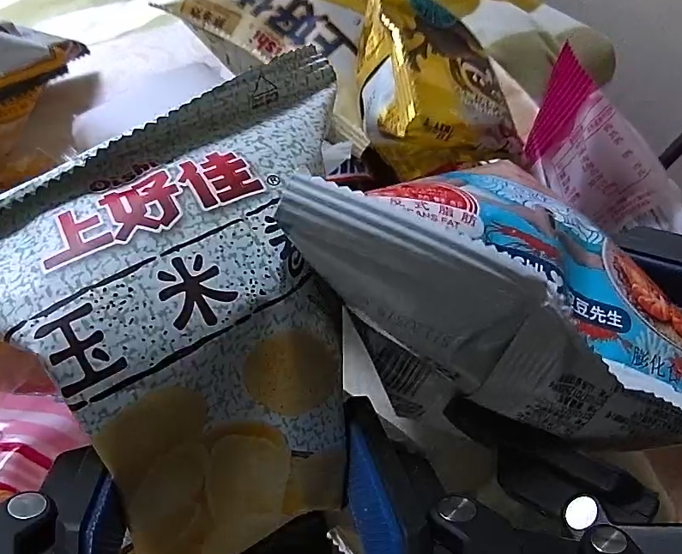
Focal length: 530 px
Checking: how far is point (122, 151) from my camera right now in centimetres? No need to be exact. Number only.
11
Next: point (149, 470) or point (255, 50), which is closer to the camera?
point (149, 470)
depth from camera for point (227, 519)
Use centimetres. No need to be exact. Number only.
10
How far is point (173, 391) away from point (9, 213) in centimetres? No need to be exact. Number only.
5
